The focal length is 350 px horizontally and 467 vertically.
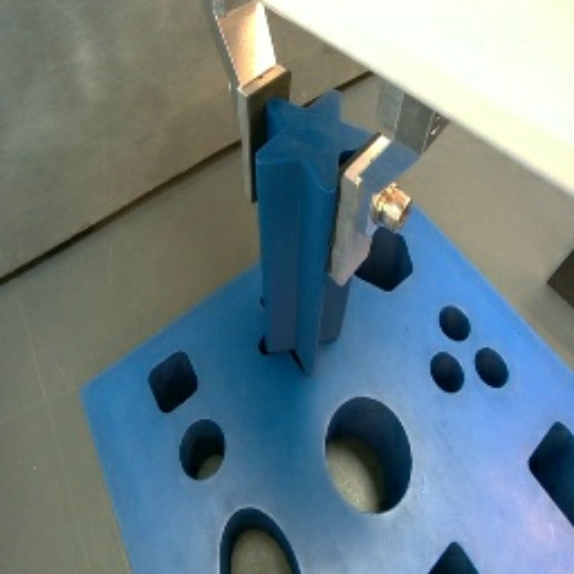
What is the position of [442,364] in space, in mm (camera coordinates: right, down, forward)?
(94, 33, 203)

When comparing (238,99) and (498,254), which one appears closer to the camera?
(238,99)

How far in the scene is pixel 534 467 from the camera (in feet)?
0.663

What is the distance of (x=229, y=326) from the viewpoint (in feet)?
0.669

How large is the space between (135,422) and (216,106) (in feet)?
0.779

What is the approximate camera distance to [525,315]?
0.884ft

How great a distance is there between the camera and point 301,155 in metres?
0.127

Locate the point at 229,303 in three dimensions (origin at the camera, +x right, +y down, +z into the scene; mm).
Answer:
(-30, 6, 211)

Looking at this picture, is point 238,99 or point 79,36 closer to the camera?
point 238,99

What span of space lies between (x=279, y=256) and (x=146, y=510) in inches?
4.18

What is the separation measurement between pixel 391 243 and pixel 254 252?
0.358ft

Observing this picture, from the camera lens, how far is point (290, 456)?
0.173 meters

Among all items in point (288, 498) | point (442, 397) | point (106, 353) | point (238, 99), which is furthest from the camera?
point (106, 353)

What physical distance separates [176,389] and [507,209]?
31.0cm

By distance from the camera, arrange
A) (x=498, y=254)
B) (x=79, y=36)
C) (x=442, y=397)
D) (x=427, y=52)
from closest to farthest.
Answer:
(x=427, y=52)
(x=442, y=397)
(x=79, y=36)
(x=498, y=254)

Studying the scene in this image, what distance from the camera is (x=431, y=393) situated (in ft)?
0.616

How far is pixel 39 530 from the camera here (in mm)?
200

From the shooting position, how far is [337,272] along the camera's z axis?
141 mm

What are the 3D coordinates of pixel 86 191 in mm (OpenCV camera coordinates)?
(-161, -61, 289)

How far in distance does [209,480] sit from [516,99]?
0.523 ft

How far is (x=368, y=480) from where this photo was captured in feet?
0.689

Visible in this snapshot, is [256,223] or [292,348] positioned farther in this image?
[256,223]

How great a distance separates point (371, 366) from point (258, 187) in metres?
0.102
